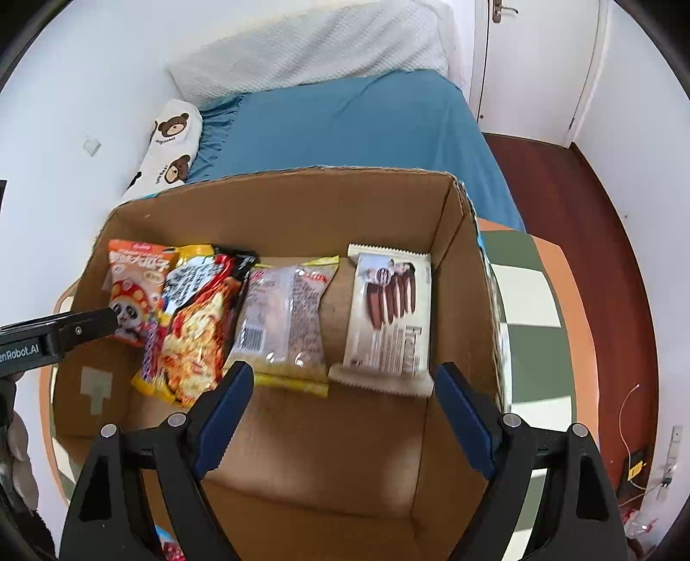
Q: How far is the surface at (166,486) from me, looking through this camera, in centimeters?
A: 4.1
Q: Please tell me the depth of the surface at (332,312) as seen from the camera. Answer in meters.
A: 0.227
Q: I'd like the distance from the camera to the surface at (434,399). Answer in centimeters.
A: 18.2
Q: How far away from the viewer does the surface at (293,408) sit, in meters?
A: 0.207
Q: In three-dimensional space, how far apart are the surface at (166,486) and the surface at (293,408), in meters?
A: 0.173
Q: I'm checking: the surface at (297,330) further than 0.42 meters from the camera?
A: no
